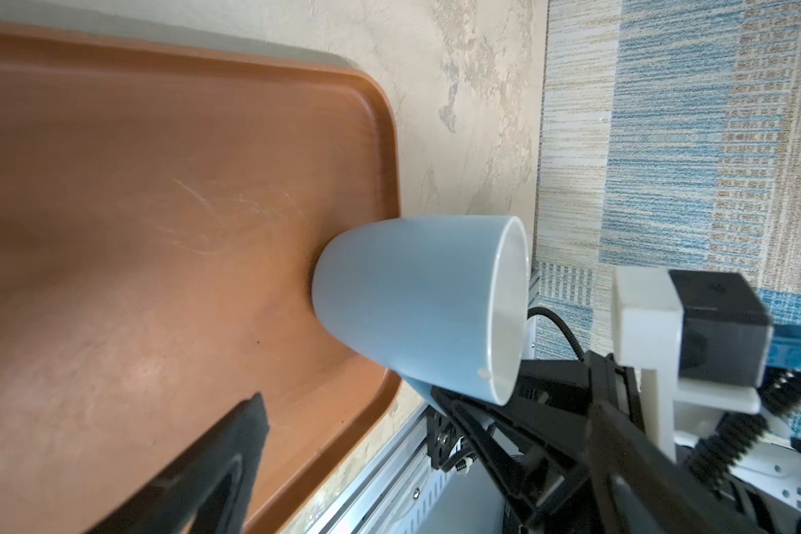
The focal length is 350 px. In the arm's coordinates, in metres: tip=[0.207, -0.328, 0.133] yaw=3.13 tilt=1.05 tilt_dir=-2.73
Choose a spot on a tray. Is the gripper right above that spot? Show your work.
Tray: at (161, 177)
Spot straight below the gripper: (204, 334)
Error right in the image ≈ -0.013 m
Error up in the image ≈ 0.064 m
Image right, in the arm's axes = (cos(yaw), sin(yaw)) = (cos(3.13), sin(3.13)) = (-1.000, 0.012)
Image up, in the arm's axes = (-sin(yaw), cos(yaw)) = (-0.012, -1.000)
Move = error right * image right + error up * image up = -0.013 * (-1.000, 0.012) + 0.064 * (-0.012, -1.000) = (0.012, -0.064) m
New position = tip + move = (0.207, -0.328) + (0.012, -0.064) = (0.219, -0.392) m
Distance to move = sqrt(0.012^2 + (-0.064)^2) = 0.065 m
Lined up (within 0.02 m)? 0.065 >= 0.02, so no
